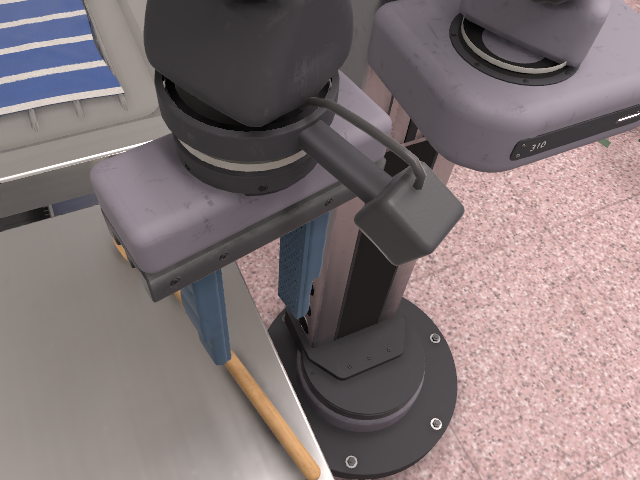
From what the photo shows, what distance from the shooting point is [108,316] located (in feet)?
1.59

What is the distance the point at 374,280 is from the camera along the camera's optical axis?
3.660 feet

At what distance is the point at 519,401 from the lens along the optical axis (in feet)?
4.56

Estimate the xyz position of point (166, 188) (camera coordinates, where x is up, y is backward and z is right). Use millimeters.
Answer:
(20, -225, -61)

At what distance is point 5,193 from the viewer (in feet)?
1.75

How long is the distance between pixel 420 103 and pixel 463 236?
116.7 centimetres

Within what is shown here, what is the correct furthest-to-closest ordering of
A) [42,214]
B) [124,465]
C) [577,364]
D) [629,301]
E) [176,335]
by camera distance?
[629,301] → [577,364] → [42,214] → [176,335] → [124,465]

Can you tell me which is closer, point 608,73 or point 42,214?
point 608,73

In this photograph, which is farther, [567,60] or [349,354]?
[349,354]

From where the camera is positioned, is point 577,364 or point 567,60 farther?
point 577,364

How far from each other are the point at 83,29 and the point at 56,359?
0.41m

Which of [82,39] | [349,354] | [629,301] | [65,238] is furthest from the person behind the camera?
[629,301]

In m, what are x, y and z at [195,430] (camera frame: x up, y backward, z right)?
(-0.146, -0.435, -0.095)

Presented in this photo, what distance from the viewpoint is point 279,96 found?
18.3cm

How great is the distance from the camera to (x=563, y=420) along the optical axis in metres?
1.37

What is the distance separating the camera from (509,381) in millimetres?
1417

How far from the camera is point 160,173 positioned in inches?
9.01

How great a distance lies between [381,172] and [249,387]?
29.7 centimetres

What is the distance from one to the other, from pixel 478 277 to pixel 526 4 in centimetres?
114.5

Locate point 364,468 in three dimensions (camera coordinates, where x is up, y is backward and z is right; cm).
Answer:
(-49.2, -122.3, 9.6)

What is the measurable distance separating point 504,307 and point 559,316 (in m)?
0.15

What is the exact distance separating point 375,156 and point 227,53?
10.8cm

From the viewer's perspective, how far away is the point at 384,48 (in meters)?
0.59
